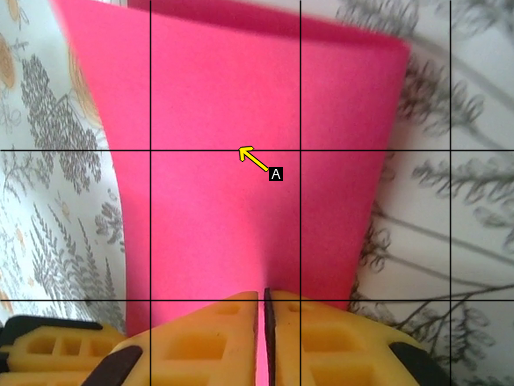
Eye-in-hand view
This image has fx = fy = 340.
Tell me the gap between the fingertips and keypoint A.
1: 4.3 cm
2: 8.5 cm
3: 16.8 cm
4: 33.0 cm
1
